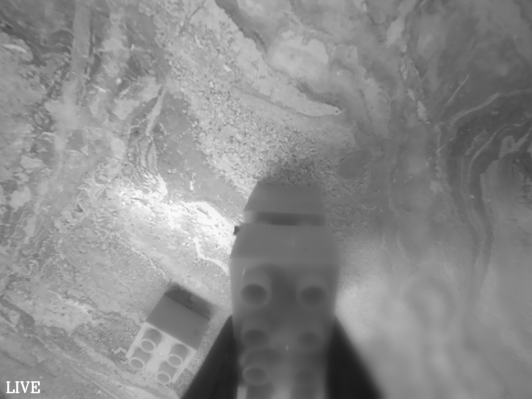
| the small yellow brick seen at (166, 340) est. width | 3.1 cm |
